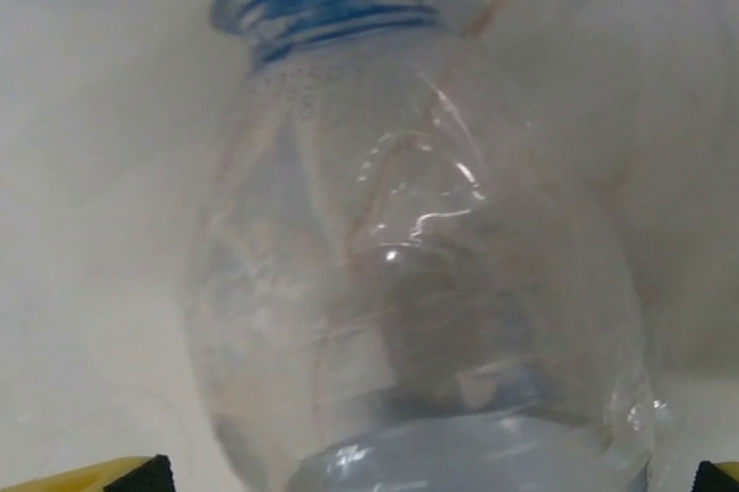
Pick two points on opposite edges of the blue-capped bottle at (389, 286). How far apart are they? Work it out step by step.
Real span ≈ 9.2 cm
Edge pixels: (187, 294), (627, 277)
Apparent span = √((627 − 187)² + (294 − 277)²) = 440 px
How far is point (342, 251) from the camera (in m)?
0.109
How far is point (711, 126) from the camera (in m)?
0.093
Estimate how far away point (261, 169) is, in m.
0.111
